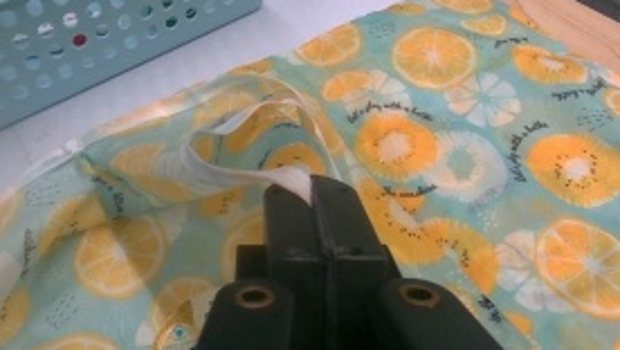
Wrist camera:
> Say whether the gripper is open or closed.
Closed, or very nearly so.
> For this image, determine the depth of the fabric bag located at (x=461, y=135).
29 cm
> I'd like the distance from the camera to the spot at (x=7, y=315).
21 cm
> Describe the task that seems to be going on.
The gripper seems to be pinching a pale strap or edge of the fruit-patterned material, perhaps to lift or move it.
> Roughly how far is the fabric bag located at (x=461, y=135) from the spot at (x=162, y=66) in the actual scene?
20 cm
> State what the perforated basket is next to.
The perforated basket is next to the fruit-patterned material.
